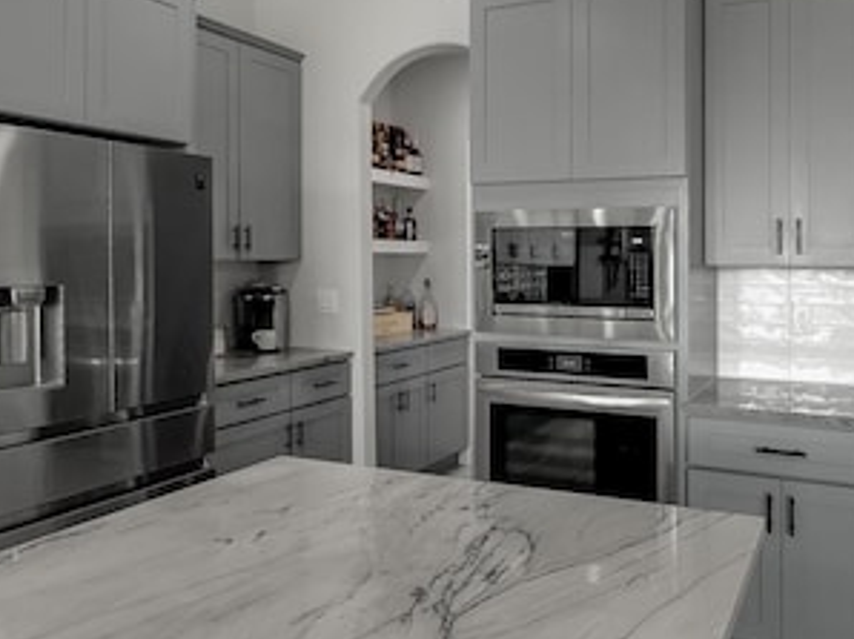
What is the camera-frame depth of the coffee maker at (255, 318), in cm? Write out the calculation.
Opposite edges: (259, 283), (259, 353)
Actual size across the line of sight ≈ 34.0 cm
Apparent size = 353 − 283 = 70 px
Focal length ≈ 880 px
Depth = focal length × actual size ÷ apparent size = 880 × 34.0 ÷ 70 = 427.4 cm
